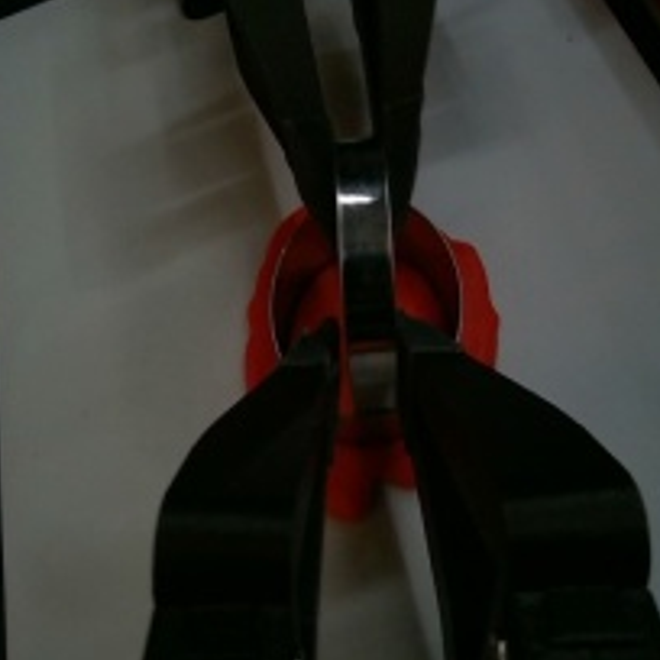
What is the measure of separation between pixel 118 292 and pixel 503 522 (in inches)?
6.06

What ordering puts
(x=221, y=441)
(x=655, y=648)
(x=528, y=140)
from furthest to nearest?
(x=528, y=140) → (x=221, y=441) → (x=655, y=648)

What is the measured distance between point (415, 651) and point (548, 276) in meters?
0.103

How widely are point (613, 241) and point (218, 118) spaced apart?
0.510ft

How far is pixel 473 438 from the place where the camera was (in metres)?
0.088

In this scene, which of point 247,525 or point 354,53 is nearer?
point 247,525

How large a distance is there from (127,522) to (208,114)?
122mm

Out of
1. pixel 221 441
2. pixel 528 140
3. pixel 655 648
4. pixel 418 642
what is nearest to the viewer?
pixel 655 648

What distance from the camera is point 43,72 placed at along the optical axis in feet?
0.714

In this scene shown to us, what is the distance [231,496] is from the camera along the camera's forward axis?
2.99 inches

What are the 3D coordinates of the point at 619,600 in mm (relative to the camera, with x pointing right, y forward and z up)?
(40, 71, -28)

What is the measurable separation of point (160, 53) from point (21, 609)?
0.169m

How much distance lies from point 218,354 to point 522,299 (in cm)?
10.7

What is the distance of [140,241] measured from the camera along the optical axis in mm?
190

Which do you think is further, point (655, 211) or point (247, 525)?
point (655, 211)

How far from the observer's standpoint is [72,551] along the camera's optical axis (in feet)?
0.521

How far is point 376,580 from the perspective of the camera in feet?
0.503

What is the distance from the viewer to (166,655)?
0.223 ft

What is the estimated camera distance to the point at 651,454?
0.159 m

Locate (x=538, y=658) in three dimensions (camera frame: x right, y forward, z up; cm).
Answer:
(2.7, 6.7, -3.2)

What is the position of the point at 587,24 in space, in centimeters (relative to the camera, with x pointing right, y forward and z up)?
(10.9, 20.9, 9.7)

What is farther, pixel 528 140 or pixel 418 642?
pixel 528 140

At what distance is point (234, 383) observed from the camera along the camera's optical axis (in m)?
0.173
